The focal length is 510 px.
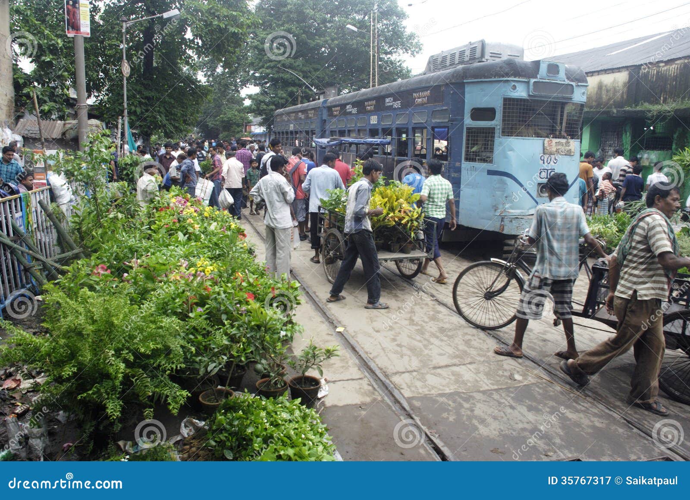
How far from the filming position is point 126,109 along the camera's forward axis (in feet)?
56.5

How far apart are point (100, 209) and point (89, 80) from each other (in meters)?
16.7

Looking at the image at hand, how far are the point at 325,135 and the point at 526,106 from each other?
8.95 meters

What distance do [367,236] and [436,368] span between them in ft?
6.84

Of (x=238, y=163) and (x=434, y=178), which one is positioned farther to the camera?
(x=238, y=163)

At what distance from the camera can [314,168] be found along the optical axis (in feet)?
30.9

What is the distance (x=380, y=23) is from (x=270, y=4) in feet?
26.5

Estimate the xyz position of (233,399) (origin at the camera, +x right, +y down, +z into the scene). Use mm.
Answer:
(-686, 927, 3160)

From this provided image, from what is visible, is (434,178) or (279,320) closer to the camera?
(279,320)

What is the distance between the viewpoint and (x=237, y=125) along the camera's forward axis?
44438mm

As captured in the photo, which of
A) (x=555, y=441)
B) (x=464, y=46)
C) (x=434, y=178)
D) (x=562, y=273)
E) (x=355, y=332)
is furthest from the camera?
(x=464, y=46)

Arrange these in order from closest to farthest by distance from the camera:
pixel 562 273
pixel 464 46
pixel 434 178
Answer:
pixel 562 273 → pixel 434 178 → pixel 464 46

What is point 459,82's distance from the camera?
30.2 feet

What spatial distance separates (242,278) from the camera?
4.16 m

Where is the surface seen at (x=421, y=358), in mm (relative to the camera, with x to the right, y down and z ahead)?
(749, 1059, 5004)

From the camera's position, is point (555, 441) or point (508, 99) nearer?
point (555, 441)

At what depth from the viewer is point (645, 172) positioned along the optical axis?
18250 mm

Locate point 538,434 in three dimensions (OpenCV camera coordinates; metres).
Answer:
(1.41, 1.34, 3.71)

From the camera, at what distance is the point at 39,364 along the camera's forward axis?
2.80 metres

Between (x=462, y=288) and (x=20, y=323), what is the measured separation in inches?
195

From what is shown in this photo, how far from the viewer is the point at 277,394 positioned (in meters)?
3.75

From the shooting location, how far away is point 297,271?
8297 mm

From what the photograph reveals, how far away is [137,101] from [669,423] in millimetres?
21990
